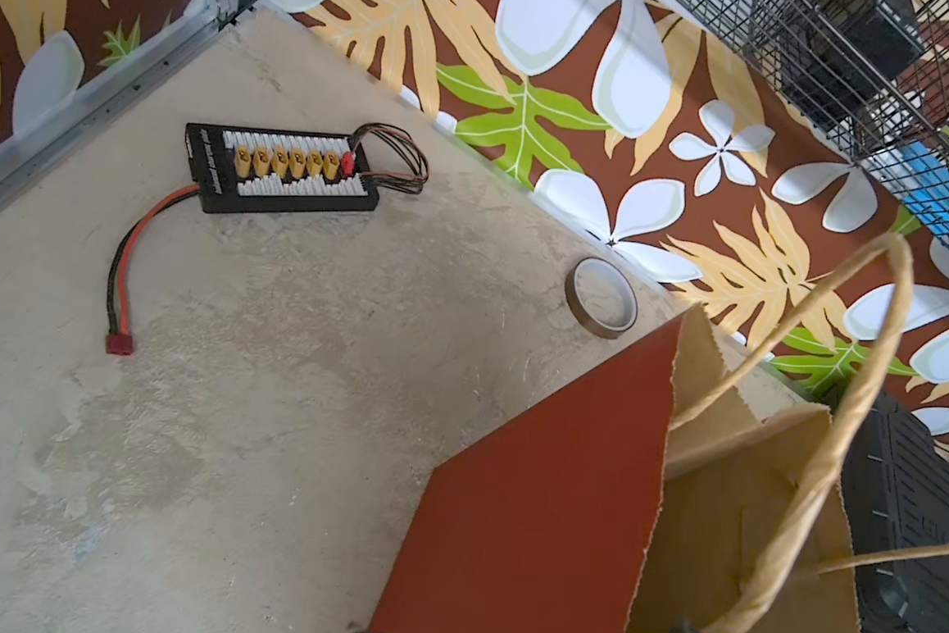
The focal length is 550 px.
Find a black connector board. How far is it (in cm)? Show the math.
Location: (239, 158)
Edge pixels: (282, 129), (282, 211)
Apparent size = 211 - 129 = 82 px
Actual size ~ 6.9 cm
Depth = focal length * actual size / apparent size = 550 * 6.9 / 82 = 46.3 cm
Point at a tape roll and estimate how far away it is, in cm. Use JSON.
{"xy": [595, 274], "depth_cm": 61.6}
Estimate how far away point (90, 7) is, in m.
0.419
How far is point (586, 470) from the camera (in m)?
0.228
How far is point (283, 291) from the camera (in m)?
0.426
